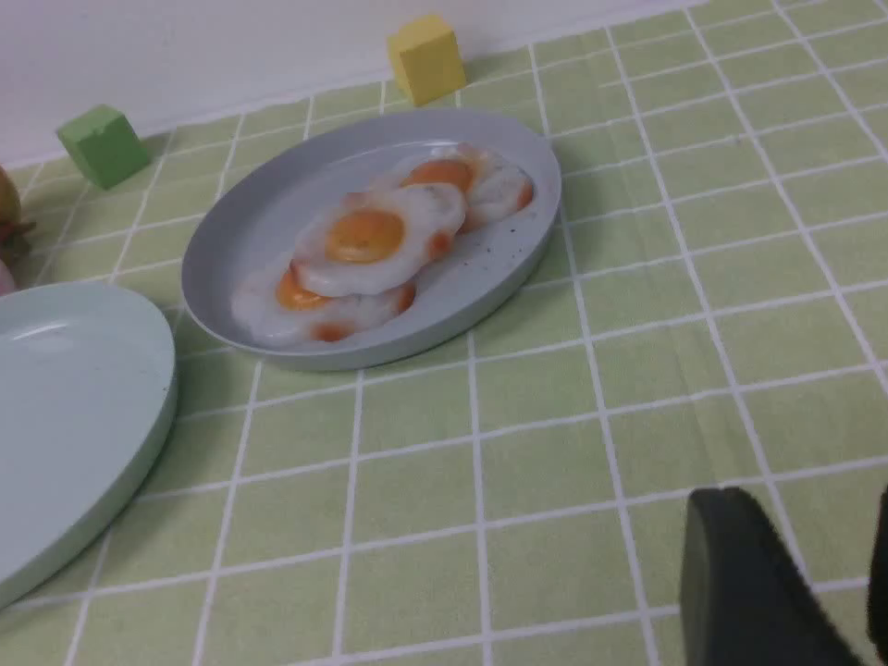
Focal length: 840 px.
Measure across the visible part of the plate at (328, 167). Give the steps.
Real size ≈ 18.3 cm
Edge pixels: (187, 304), (560, 180)
Size in pixels = √((560 - 187)² + (304 - 180)²) = 393 px
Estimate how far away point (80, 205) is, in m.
0.514
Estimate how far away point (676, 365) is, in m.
0.313
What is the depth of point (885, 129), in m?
0.385
